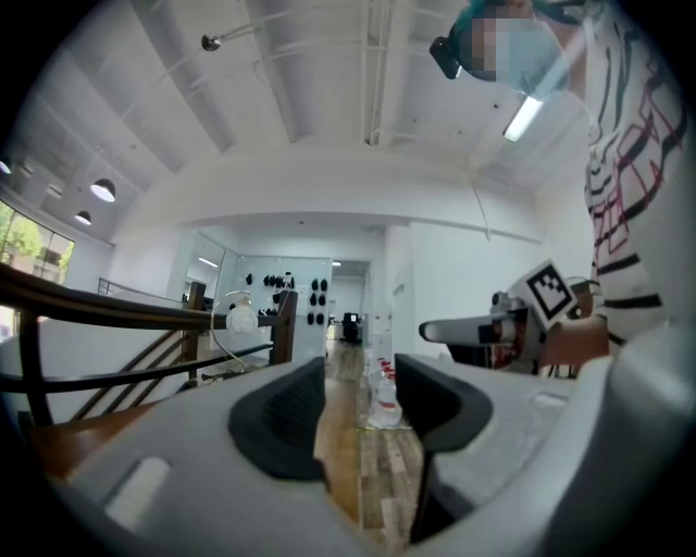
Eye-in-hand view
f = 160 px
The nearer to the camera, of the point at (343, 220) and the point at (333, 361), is the point at (343, 220).
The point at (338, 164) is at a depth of 1.99 metres.
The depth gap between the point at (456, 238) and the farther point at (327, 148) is 0.33 metres.
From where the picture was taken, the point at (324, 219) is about 1.93 metres away.
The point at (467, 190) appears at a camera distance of 1.90 metres.
